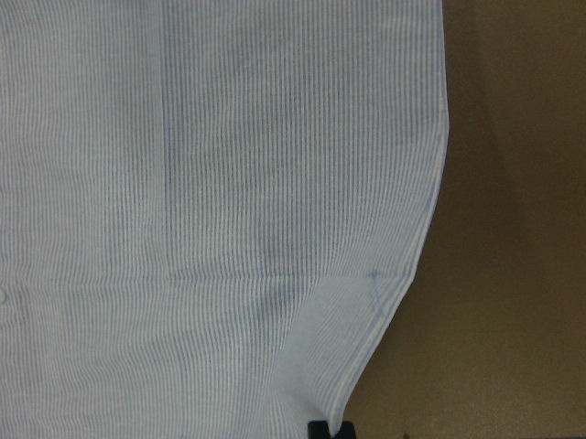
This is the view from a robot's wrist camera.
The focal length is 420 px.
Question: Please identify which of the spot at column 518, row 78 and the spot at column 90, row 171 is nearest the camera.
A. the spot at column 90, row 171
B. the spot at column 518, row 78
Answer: B

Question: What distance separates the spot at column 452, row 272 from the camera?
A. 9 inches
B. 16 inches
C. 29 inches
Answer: A

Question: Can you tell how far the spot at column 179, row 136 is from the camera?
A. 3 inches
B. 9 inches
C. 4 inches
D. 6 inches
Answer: B

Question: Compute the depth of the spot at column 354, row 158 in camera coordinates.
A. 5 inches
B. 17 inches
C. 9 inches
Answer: C

